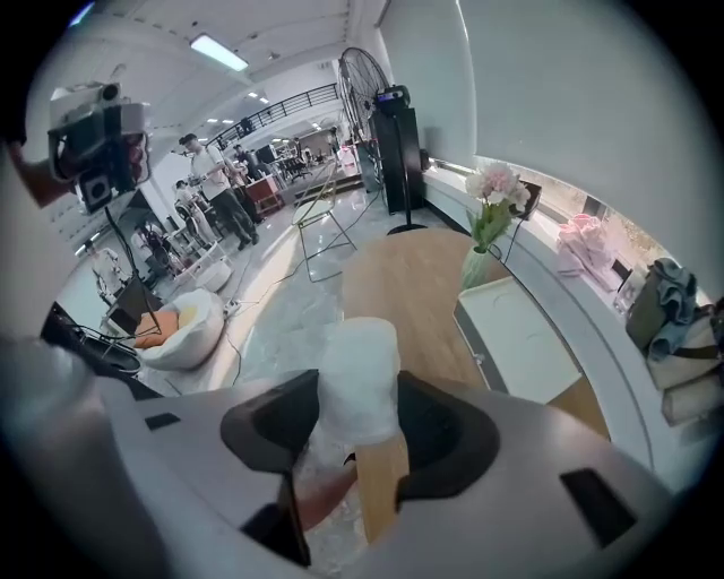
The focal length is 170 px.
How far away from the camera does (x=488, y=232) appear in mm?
284

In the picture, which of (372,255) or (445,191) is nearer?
(372,255)

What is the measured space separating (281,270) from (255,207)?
2.60 meters

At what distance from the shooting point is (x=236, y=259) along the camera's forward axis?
218.8 centimetres

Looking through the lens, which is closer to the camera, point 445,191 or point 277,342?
point 277,342

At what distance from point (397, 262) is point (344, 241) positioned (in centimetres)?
122.3

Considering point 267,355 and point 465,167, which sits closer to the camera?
point 267,355

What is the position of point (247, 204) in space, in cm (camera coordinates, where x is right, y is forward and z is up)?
(-233.7, 296.5, 172.8)

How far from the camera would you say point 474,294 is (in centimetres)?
31.2

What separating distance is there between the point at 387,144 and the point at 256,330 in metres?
1.97

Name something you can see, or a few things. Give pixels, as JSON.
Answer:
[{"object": "fan", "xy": [391, 97]}, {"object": "container", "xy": [358, 372]}]

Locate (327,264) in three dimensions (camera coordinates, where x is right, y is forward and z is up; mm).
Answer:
(-287, 1485, 206)

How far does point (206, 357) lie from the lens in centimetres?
103.9

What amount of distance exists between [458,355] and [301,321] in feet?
3.24

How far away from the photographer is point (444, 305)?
40.5cm

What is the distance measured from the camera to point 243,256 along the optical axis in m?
2.18

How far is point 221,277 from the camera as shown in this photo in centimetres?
165.5

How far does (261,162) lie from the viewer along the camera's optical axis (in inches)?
134.58
